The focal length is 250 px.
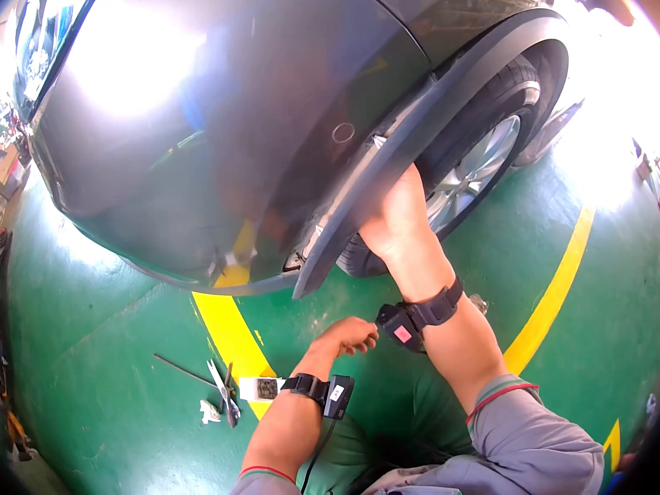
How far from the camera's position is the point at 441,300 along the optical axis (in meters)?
0.253

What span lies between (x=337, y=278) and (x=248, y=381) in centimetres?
40.5

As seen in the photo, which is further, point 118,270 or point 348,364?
point 118,270

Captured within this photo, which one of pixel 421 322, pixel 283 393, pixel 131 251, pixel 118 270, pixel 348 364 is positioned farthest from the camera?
pixel 118 270

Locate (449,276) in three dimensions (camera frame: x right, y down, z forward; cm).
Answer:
(13.5, 3.3, 26.1)

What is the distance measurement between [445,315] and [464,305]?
31 millimetres

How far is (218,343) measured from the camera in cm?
68.6

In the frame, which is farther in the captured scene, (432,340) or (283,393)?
(283,393)

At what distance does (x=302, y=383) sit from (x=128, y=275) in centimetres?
84.0

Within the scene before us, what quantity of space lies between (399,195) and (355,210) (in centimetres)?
4.7

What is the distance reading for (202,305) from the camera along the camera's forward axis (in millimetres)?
726

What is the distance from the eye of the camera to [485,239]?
0.832 meters

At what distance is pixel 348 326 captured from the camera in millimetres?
432

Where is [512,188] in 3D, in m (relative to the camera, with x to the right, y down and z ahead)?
(0.862, -0.266, 0.943)

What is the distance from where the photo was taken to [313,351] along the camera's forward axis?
38.1cm

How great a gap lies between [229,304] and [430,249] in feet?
2.170

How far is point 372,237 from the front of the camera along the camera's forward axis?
26.9cm

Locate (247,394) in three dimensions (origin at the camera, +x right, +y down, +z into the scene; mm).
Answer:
(-219, 406, 580)

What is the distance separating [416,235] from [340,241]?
8.0 cm

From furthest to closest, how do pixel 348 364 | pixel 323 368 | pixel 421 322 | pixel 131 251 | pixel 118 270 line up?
pixel 118 270, pixel 348 364, pixel 131 251, pixel 323 368, pixel 421 322

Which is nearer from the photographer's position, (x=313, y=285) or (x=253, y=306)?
(x=313, y=285)

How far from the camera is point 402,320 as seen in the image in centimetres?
26.1

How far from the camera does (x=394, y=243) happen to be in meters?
0.256
